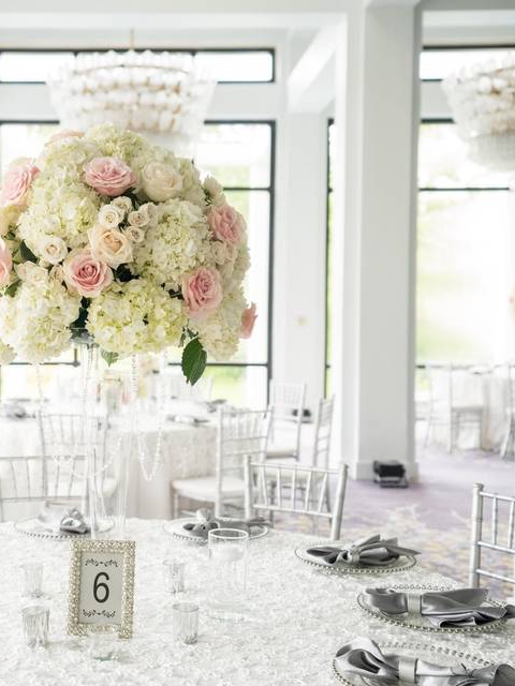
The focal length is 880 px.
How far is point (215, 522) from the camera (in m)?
2.925
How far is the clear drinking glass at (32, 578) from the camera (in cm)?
231.1
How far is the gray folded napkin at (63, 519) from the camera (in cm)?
294.3
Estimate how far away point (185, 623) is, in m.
2.008
